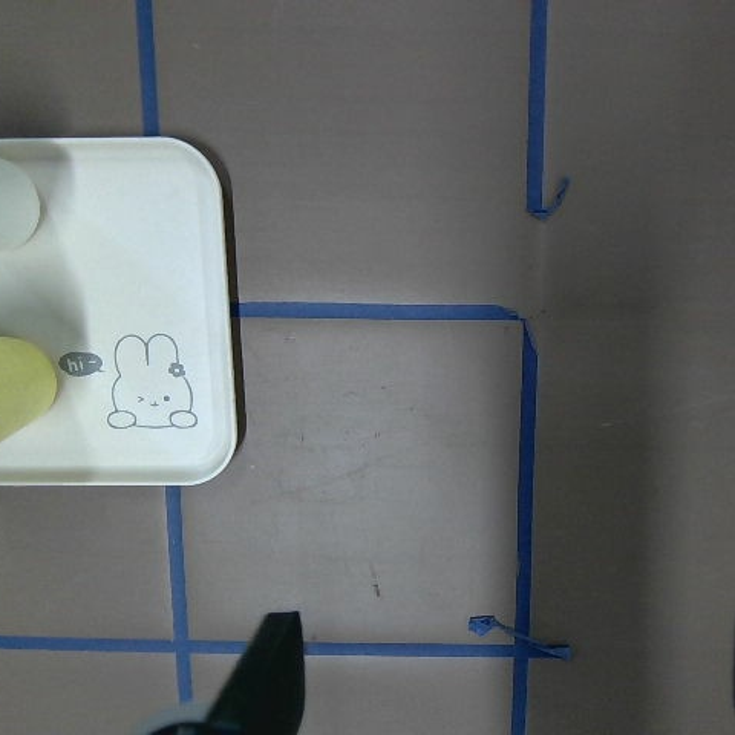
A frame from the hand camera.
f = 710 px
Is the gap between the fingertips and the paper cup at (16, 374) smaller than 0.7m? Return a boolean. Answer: True
